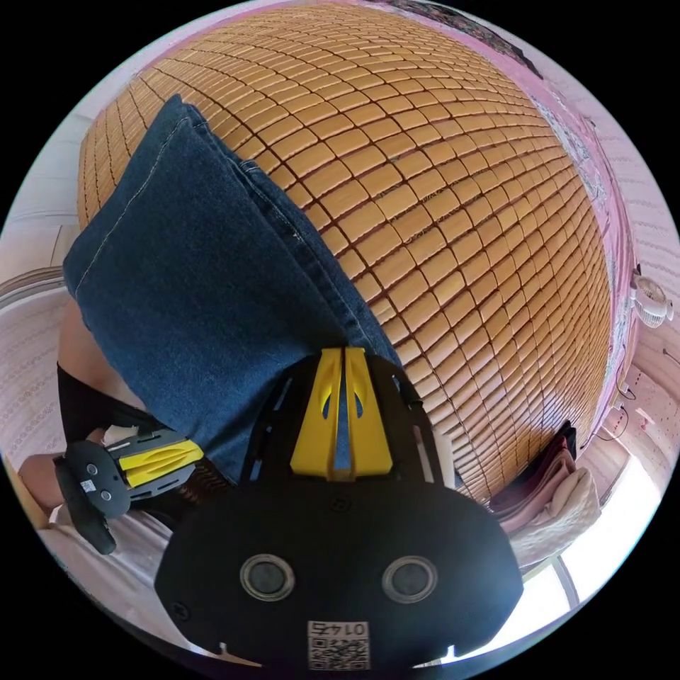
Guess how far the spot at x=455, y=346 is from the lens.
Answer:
0.19 m.
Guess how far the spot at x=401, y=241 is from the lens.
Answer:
0.16 m.
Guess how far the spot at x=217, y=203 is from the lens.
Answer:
0.11 m.
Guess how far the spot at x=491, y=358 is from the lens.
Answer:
0.20 m.
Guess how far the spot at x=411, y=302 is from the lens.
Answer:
0.18 m.
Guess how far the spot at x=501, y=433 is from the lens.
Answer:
0.25 m.
